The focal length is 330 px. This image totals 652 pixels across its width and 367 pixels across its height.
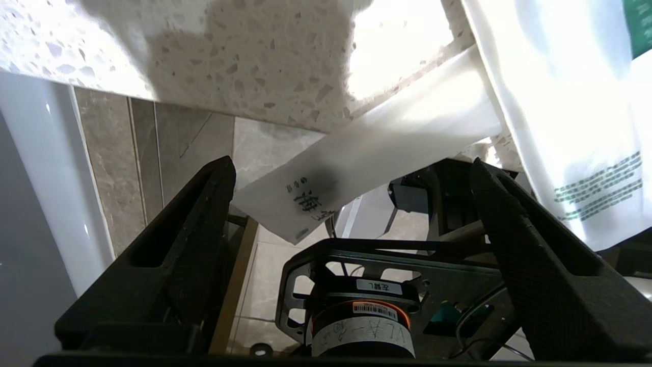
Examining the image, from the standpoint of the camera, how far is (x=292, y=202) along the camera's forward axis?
134 mm

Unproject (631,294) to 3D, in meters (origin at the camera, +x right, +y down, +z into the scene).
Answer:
(0.071, 0.025, 0.076)

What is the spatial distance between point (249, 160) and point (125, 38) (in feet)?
3.349

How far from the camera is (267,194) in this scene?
13.3 centimetres

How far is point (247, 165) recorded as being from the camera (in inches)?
43.66

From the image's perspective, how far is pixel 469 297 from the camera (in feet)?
0.953

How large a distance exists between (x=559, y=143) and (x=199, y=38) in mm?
122

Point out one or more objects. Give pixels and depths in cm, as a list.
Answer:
- long thin white toothbrush pack (376, 147): 12.8 cm

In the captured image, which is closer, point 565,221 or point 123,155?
point 565,221

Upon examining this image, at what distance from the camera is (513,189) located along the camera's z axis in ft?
0.357

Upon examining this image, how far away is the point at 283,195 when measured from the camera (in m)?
0.133

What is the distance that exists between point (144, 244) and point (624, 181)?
14.6cm

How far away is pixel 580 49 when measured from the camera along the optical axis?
10.6 centimetres

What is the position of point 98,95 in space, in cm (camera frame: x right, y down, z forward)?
(-26.5, -10.6, 38.3)

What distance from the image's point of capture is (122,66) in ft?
0.374

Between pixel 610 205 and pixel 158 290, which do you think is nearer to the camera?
pixel 158 290

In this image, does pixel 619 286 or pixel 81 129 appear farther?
pixel 81 129

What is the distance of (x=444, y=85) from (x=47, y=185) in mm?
507
